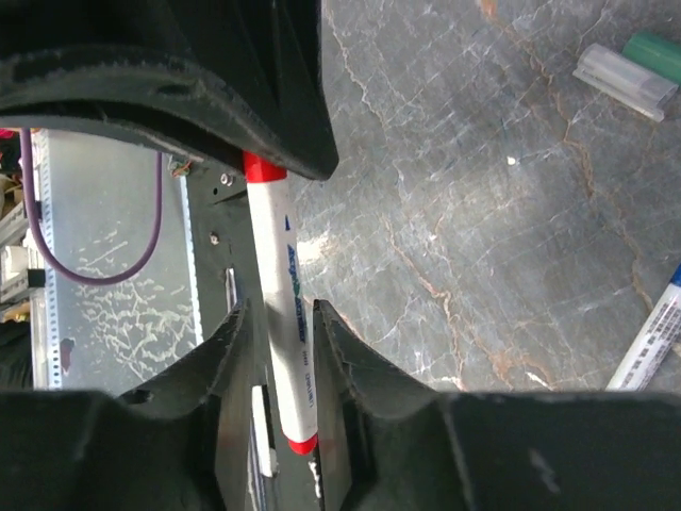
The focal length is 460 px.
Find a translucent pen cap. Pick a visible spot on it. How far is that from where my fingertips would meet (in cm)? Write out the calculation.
Where the fingertips would meet: pixel (284, 309), depth ≈ 15.0 cm
Translucent pen cap: pixel (609, 71), depth ≈ 20.2 cm
Ahead = object depth − fingertip depth = 20.2 − 15.0 = 5.2 cm
Right of the fingertips ≈ 14.3 cm
Down from the fingertips ≈ -9.9 cm
Total distance = √(ahead² + right² + down²) = √(5.2² + 14.3² + (-9.9)²) = 18.2 cm
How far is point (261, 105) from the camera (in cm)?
10.9
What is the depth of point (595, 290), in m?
0.212
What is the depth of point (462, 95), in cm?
25.7
